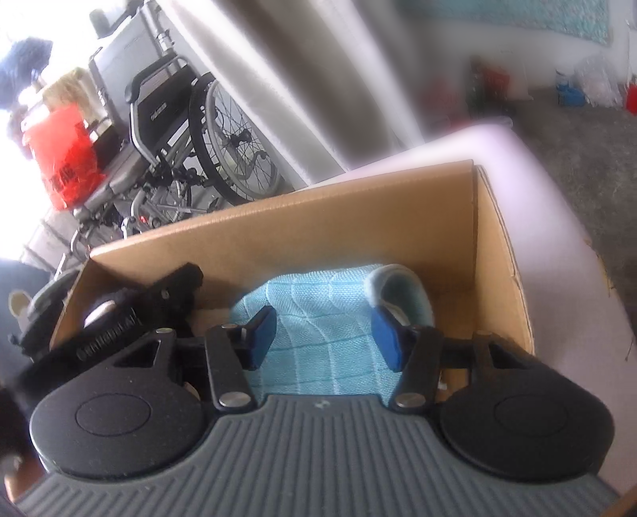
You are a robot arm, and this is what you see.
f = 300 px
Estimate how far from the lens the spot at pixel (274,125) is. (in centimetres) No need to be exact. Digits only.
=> 60
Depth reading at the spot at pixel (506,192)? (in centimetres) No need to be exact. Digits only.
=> 23
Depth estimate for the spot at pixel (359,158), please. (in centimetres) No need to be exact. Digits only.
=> 64
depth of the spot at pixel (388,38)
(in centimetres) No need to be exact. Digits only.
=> 47
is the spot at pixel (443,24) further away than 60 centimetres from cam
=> yes
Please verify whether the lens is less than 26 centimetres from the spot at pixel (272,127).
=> no
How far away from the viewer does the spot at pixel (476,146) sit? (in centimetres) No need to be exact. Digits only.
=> 27
